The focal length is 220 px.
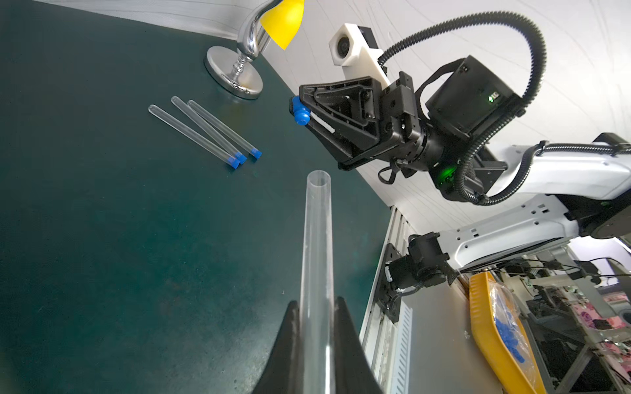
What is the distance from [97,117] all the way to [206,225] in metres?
0.203

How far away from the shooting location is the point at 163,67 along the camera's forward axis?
0.433 metres

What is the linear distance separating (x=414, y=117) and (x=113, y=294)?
1.121 feet

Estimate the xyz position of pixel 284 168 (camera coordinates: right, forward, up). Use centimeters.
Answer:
(-6.3, 50.8, 4.5)

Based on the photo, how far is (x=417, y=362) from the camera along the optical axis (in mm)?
454

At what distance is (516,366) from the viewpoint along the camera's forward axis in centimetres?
57.8

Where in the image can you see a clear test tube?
[317,239]

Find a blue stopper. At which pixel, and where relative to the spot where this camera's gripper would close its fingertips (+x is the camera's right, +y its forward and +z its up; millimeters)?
[242, 158], offset (-133, 327, 107)

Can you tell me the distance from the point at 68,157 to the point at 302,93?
0.288 metres

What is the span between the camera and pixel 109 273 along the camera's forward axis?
232mm

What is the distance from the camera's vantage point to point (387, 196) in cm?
80.0

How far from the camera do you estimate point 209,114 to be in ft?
1.439

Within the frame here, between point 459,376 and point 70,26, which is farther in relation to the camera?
point 459,376

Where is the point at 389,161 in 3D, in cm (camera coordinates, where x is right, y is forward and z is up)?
(8.8, 25.0, 3.1)

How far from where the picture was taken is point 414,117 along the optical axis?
0.208 meters

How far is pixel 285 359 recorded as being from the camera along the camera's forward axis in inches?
2.54

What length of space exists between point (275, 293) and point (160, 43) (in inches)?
20.66

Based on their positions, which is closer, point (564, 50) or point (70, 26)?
point (70, 26)

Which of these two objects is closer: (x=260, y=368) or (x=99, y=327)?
(x=99, y=327)
